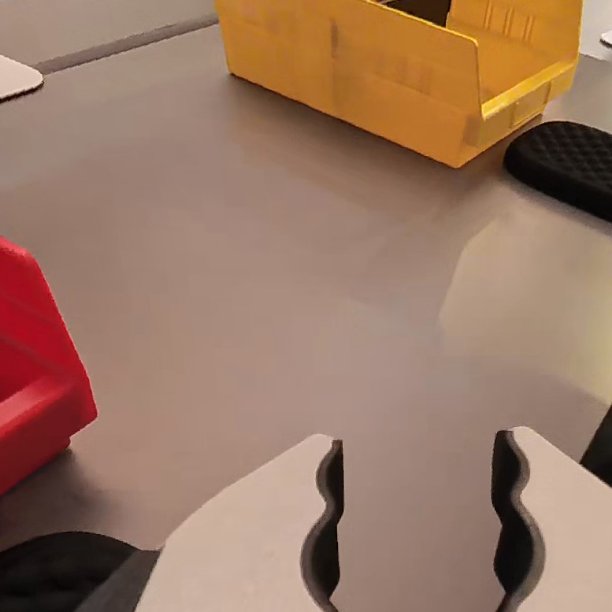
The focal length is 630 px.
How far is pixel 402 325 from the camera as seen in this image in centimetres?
42.2

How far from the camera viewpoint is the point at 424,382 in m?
0.378

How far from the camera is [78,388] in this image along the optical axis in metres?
0.301

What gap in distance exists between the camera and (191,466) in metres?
0.326

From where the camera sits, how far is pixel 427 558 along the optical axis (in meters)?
0.278

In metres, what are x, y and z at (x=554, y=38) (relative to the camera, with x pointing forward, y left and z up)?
(0.688, -0.254, 0.251)

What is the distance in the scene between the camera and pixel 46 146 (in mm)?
591

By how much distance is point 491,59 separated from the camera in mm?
737

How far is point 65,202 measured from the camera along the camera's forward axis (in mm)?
526

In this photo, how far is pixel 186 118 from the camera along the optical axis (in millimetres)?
647
